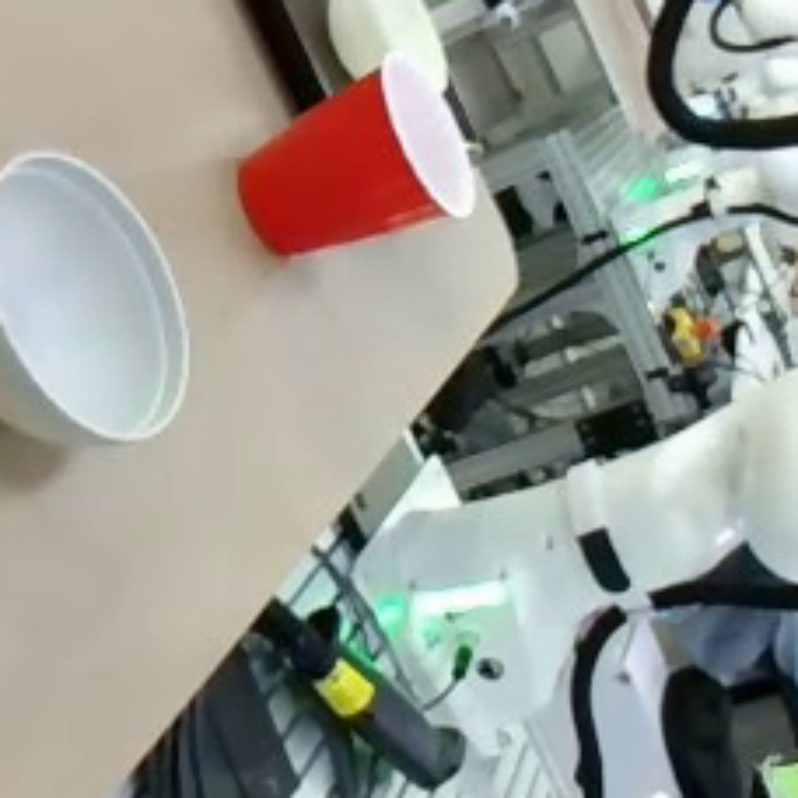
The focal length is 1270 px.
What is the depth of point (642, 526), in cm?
93.3
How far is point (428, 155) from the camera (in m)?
0.668
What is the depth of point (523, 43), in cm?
274.8
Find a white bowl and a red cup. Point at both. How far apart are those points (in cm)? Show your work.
White bowl: pixel (61, 306), depth ≈ 49.7 cm
Red cup: pixel (372, 159), depth ≈ 64.1 cm
Difference in the image plane ≈ 15.0 cm
Depth difference = 64.1 - 49.7 = 14.4 cm
Distance = √(difference in the image plane² + depth difference²) = √(15.0² + 14.4²) = 20.8 cm
